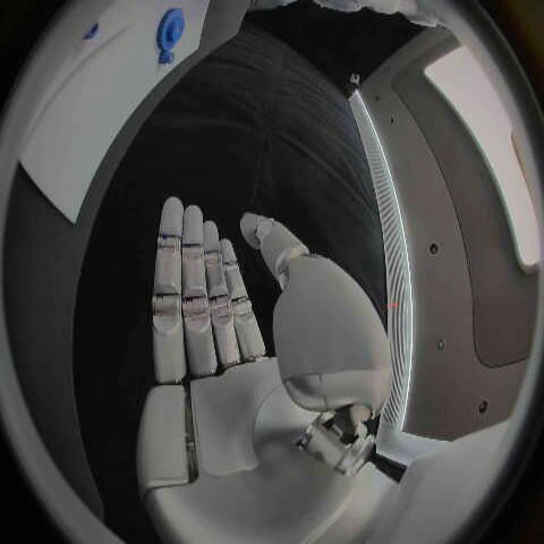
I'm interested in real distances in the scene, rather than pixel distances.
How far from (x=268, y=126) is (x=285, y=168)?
0.250 meters

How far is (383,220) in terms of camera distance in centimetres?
108.1

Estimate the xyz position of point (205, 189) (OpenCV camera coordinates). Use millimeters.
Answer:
(-243, -257, 535)

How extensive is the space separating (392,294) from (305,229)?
876 millimetres

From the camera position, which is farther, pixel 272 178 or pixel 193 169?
pixel 272 178

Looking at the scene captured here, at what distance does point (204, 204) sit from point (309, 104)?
1.189m

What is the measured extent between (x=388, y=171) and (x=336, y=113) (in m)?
0.699

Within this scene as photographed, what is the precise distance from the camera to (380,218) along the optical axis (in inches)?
43.44

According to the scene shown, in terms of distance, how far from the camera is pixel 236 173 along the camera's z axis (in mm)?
602

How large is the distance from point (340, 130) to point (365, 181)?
17.69 inches

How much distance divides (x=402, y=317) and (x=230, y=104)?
5.326 feet

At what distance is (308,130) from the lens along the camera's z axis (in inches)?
34.52

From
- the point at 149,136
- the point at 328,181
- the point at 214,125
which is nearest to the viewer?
the point at 149,136

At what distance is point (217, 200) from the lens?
0.551m

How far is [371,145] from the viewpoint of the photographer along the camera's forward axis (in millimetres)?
1225

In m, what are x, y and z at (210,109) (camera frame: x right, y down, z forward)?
(-0.298, -0.673, 0.586)

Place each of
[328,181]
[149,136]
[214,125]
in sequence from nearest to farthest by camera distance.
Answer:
[149,136] < [214,125] < [328,181]

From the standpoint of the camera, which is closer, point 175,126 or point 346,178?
point 175,126

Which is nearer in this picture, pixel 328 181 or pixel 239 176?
pixel 239 176

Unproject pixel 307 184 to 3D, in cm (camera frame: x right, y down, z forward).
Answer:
(21.8, -38.8, 77.6)

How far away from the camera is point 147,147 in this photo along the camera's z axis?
436 millimetres

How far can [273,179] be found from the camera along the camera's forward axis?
68.2 cm

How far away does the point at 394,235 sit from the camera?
102.0 cm
